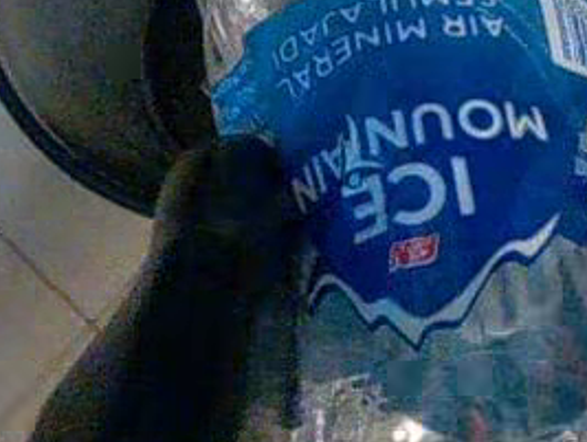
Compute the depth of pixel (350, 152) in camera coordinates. 8.8 cm
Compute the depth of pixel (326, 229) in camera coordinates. 8.9 cm
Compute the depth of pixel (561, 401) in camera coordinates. 8.4 cm
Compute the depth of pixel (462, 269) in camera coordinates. 8.1 cm
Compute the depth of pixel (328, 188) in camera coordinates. 8.9 cm
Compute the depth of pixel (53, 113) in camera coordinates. 43.5 cm
